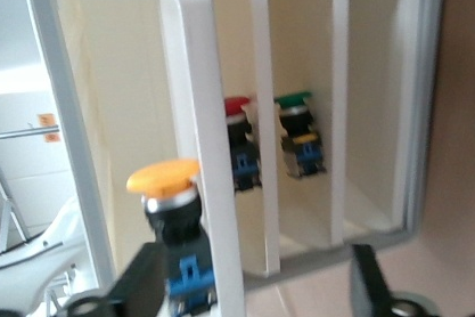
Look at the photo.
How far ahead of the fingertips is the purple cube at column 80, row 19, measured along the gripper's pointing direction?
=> I'd need a view that shows the purple cube, and this one doesn't.
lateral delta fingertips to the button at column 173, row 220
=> Just about 5.5 cm left.
